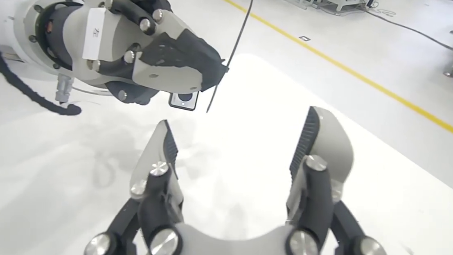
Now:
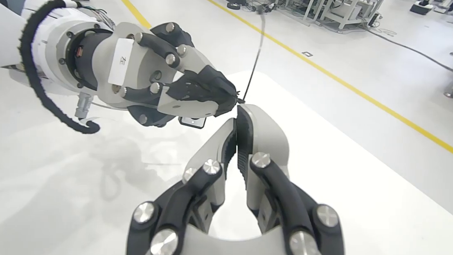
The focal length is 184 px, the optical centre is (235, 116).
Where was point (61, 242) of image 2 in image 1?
[56, 230]
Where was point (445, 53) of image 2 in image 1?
[445, 32]
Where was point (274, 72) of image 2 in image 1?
[271, 59]
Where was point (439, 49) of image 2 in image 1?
[439, 28]
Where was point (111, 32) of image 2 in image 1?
[82, 4]
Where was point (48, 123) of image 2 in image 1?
[35, 114]
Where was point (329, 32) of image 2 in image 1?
[326, 14]
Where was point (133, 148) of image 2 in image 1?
[126, 136]
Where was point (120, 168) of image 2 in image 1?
[114, 155]
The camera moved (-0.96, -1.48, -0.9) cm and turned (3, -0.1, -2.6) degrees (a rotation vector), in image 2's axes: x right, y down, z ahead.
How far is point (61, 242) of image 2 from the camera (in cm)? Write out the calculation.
In image 1: (56, 230)
Lens distortion: small
Corrected for the turn = (56, 230) rotated by (-3, 0.1, 2.6) degrees = (45, 235)
Parallax in x = 45 − 61 = -16 px
Pixels from centre = 45 − 235 = -190 px
Depth = (focal length × move right − pixels from centre × move ahead) ÷ parallax = (184 × (-0.96) − (-190) × (-0.9)) ÷ (-16) = (-176.64 − 171) ÷ (-16) = -347.64 ÷ (-16) = 21.7 cm
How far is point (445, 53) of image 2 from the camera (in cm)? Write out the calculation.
In image 1: (445, 32)
Lens distortion: small
Corrected for the turn = (445, 32) rotated by (-3, 0.1, 2.6) degrees = (445, 53)
Parallax in x = 445 − 445 = 0 px, too small to triangulate
Estimated depth ≈ 333.0 cm
